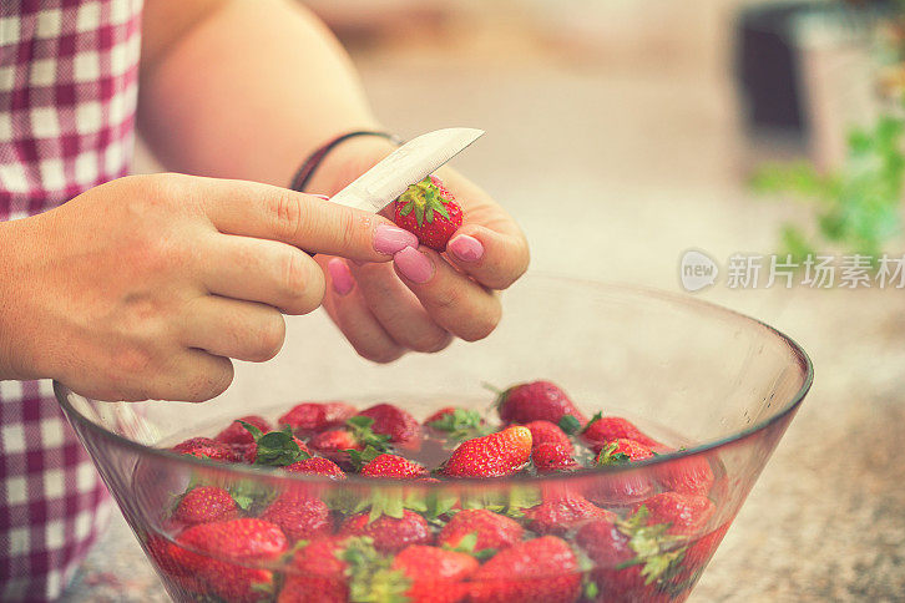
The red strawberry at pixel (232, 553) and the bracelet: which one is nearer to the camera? The red strawberry
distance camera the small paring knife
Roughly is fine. 59cm
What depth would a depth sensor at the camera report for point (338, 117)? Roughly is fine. 79cm
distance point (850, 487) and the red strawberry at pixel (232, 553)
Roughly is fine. 42cm
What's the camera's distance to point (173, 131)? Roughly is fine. 86cm
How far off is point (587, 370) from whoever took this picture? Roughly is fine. 75cm
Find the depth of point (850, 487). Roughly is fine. 83cm
